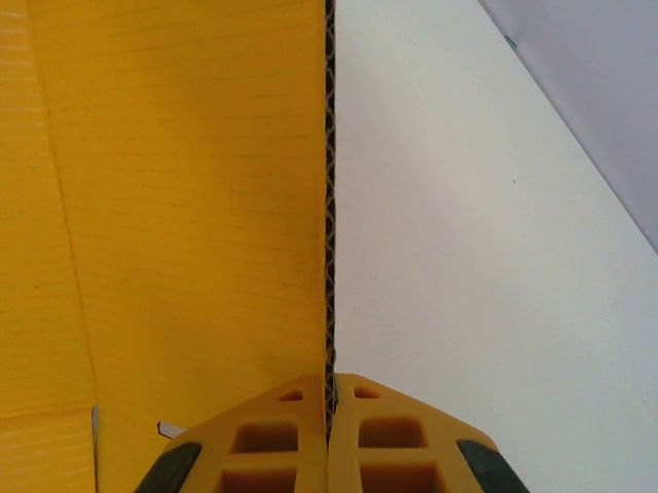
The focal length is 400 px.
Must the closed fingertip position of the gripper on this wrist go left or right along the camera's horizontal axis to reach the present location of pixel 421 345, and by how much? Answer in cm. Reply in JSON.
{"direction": "right", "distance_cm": 5.4}

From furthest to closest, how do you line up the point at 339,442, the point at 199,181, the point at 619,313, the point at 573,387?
the point at 619,313 > the point at 573,387 > the point at 199,181 > the point at 339,442

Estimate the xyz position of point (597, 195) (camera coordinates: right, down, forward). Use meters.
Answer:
(0.260, -0.049, 0.388)

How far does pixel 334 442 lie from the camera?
63mm

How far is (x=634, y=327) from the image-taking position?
0.367 m

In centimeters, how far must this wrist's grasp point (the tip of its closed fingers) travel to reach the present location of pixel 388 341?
14.7

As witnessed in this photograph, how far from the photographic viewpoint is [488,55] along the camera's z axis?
350 millimetres

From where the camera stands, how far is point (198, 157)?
3.78 inches

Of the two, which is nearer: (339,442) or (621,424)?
(339,442)

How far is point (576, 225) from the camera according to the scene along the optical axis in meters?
0.357

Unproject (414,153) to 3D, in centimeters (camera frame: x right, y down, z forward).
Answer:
(5.8, -6.4, 28.0)

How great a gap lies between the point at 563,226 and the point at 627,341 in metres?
0.121

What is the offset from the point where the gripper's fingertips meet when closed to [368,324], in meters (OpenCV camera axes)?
(0.021, 0.010, 0.139)

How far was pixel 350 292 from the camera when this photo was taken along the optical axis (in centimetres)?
23.1

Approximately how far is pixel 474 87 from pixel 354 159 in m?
0.150

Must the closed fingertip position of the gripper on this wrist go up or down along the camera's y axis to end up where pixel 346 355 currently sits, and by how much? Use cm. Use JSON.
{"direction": "down", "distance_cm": 2.5}

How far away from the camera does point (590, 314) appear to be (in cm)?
33.8

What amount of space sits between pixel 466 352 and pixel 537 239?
0.413ft

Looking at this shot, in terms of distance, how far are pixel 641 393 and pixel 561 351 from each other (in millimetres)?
111

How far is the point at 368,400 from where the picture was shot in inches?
3.06

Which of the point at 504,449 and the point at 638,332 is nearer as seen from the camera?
the point at 504,449

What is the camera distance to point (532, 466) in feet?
0.881

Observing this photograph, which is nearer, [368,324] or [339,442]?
[339,442]

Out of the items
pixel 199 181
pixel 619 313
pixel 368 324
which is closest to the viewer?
pixel 199 181

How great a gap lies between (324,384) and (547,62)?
43.8 centimetres

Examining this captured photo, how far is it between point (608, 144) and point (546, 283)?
193mm

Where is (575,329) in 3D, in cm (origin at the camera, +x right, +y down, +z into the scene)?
(19.8, 6.8, 32.3)
